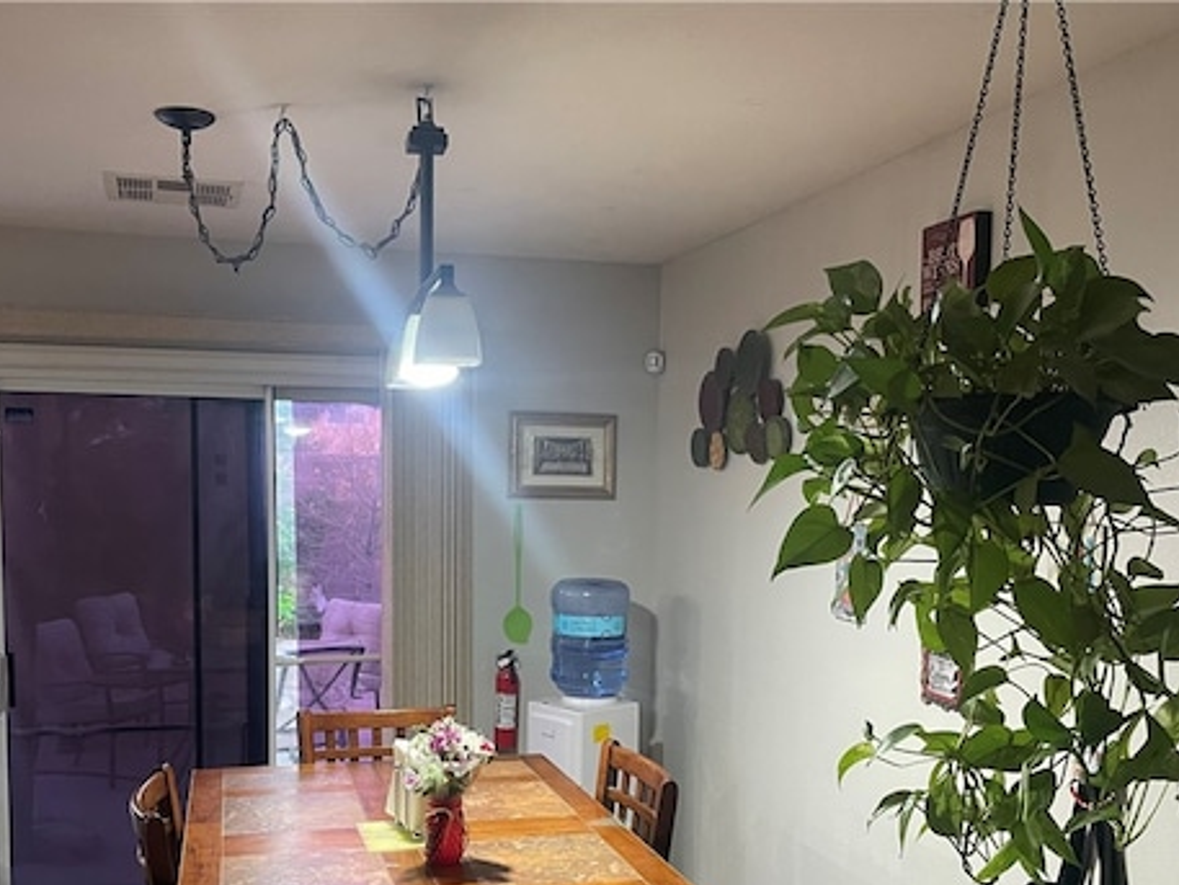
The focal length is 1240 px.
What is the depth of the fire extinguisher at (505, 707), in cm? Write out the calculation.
Opposite edges: (508, 648), (507, 753)
Physical span ≈ 36.7 cm
Span in pixels = √((508 − 507)² + (753 − 648)²) = 105 px
Depth = focal length × physical span / span in pixels = 1240 × 36.7 / 105 = 433.4 cm
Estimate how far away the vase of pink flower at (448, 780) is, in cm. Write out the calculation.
Opposite edges: (471, 727), (429, 867)
Physical span ≈ 29.5 cm
Span in pixels = √((471 − 429)² + (867 − 727)²) = 146 px
Depth = focal length × physical span / span in pixels = 1240 × 29.5 / 146 = 250.5 cm
